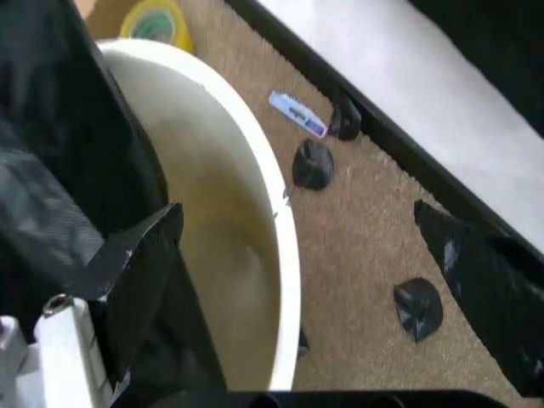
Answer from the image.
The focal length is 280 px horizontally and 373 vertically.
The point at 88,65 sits 14.5 cm from the camera.
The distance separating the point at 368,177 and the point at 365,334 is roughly 17.7 cm.
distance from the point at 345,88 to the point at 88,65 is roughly 35.6 cm
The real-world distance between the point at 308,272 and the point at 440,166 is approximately 21.3 cm.
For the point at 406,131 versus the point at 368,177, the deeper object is the point at 368,177.
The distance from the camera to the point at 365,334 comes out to 39.0 cm.
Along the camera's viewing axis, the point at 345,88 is 42.1 cm out.
